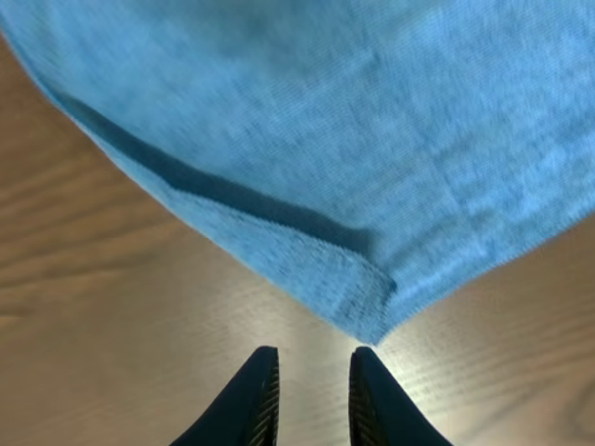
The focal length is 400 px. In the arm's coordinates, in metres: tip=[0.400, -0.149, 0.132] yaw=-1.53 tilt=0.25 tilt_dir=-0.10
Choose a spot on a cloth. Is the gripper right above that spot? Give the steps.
Cloth: pixel (374, 138)
Going straight down, the gripper lands at: (301, 239)
Offset right in the image ≈ 0.039 m
Offset up in the image ≈ 0.053 m
Image right, in the arm's axes = (cos(yaw), sin(yaw)) = (cos(-1.53), sin(-1.53)) = (0.041, -0.999)
Image up, in the arm's axes = (-sin(yaw), cos(yaw)) = (0.999, 0.041)
Move = offset right * image right + offset up * image up = 0.039 * (0.041, -0.999) + 0.053 * (0.999, 0.041) = (0.055, -0.037) m
Goal = tip + move = (0.400, -0.149) + (0.055, -0.037) = (0.455, -0.186) m
Distance to move = sqrt(0.055^2 + (-0.037)^2) = 0.066 m
Lined up (within 0.02 m)? 0.066 >= 0.02, so no
